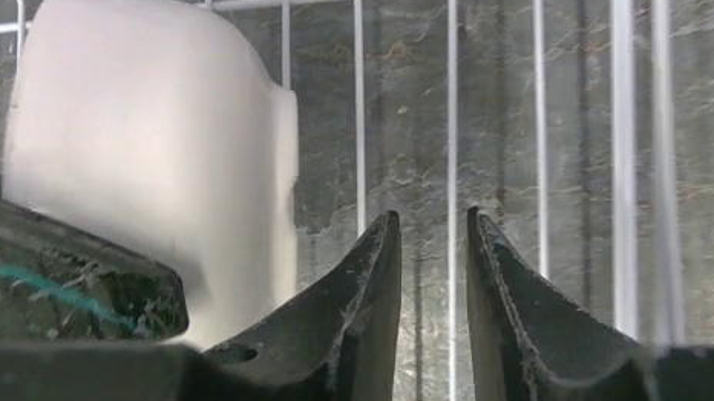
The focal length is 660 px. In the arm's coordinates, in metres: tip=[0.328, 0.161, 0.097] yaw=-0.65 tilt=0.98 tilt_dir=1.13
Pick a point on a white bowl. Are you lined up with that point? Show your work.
White bowl: at (149, 152)
Going straight down, the gripper lands at: (508, 215)
Error right in the picture ~ -0.046 m
Error up in the picture ~ 0.016 m
Picture right, in the arm's axes = (cos(yaw), sin(yaw)) = (cos(-0.65), sin(-0.65)) = (0.796, -0.605)
Picture up, in the arm's axes = (-sin(yaw), cos(yaw)) = (0.605, 0.796)
Move = error right * picture right + error up * picture up = -0.046 * (0.796, -0.605) + 0.016 * (0.605, 0.796) = (-0.027, 0.041) m
Goal = tip + move = (0.328, 0.161) + (-0.027, 0.041) = (0.301, 0.202) m
Length of the move = sqrt((-0.027)**2 + 0.041**2) = 0.049 m
Lined up (within 0.02 m)? 0.049 >= 0.02, so no
